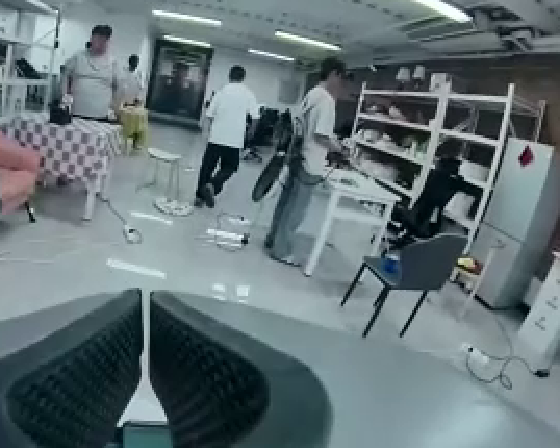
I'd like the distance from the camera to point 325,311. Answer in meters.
~3.610 meters
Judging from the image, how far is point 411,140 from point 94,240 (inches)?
~259.7 inches
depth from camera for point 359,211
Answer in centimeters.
~417.1 centimeters
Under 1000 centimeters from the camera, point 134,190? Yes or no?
yes
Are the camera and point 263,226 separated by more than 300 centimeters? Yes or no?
yes
